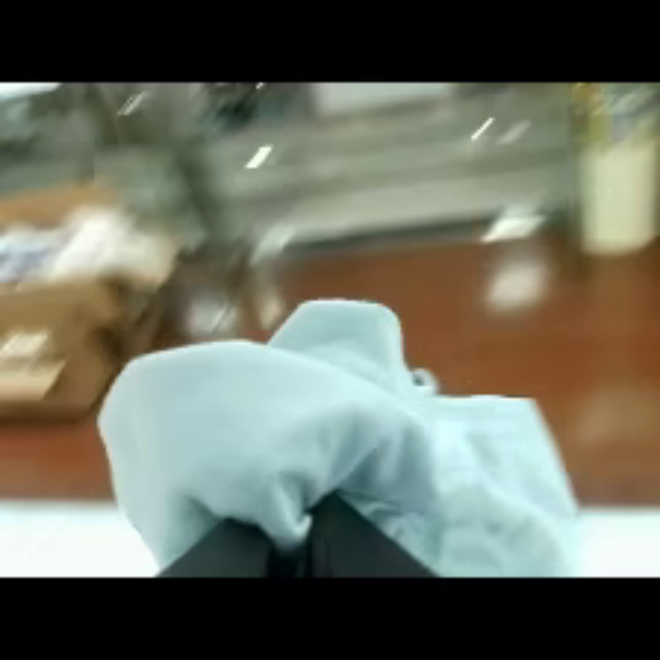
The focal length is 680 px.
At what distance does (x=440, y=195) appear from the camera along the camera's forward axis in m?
1.009

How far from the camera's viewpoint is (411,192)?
1.016 metres

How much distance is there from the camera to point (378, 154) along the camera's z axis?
0.996m
